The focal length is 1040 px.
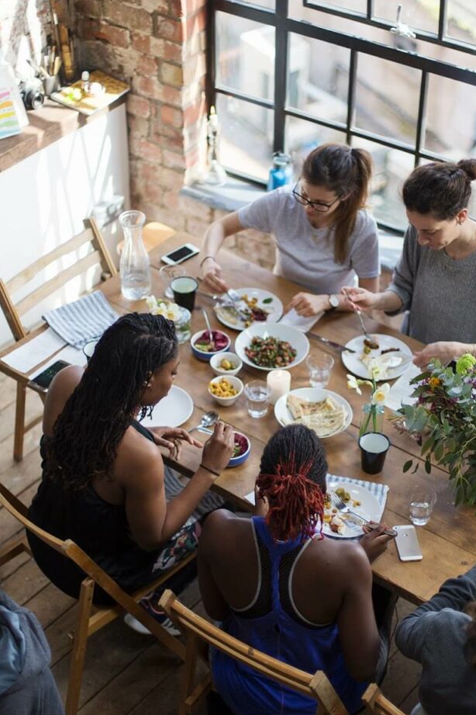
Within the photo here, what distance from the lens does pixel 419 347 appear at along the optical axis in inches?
136

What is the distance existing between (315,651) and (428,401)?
705mm

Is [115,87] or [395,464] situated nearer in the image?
[395,464]

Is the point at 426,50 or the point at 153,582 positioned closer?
the point at 153,582

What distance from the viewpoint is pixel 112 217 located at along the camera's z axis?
5090mm

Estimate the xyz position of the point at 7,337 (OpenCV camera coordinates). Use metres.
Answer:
(-1.04, -0.09, 4.75)

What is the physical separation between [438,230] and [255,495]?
1.12m

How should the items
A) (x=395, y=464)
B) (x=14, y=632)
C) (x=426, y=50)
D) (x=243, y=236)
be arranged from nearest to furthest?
(x=14, y=632) < (x=395, y=464) < (x=426, y=50) < (x=243, y=236)

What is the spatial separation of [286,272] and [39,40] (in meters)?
1.67

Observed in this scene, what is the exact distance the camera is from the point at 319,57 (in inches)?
175

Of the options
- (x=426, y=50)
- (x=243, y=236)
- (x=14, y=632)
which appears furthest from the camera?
(x=243, y=236)

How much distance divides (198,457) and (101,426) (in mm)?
421

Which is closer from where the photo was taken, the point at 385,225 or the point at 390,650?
the point at 390,650

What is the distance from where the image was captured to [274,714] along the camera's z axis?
8.76 ft

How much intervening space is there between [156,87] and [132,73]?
0.47ft

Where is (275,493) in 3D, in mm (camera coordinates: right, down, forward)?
(88, 318, 2444)

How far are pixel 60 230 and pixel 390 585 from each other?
275 centimetres

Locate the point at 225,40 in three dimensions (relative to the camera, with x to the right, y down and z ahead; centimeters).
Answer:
(-5, -143, 469)

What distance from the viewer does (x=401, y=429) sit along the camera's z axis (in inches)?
121

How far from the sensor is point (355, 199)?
3.60 metres

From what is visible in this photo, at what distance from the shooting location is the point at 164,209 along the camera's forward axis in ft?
16.8

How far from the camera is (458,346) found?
3217mm

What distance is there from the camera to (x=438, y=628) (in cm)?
237
